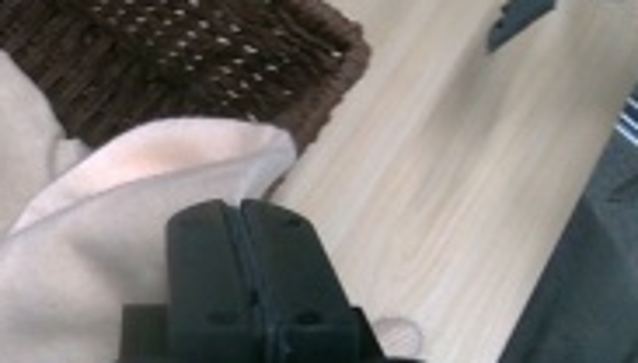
What is the Euclidean distance between the spot at pixel (x=636, y=33) and the spot at pixel (x=134, y=1)? In centimeters, please. Tell me briefly.
roughly 35.7cm
What is the Euclidean distance between the spot at pixel (x=538, y=85) and the spot at pixel (x=392, y=22)? In centimeters, please. Tell me briefly.
roughly 10.2cm
What is the Euclidean distance between the spot at pixel (x=315, y=109) and the spot at pixel (x=308, y=134)? In centimeters, please. Tell me briefly.
roughly 1.0cm
I want to know how far the spot at pixel (x=538, y=85) is from the camera. In centimeters, please. Tell me briefly.
Around 49.2cm.
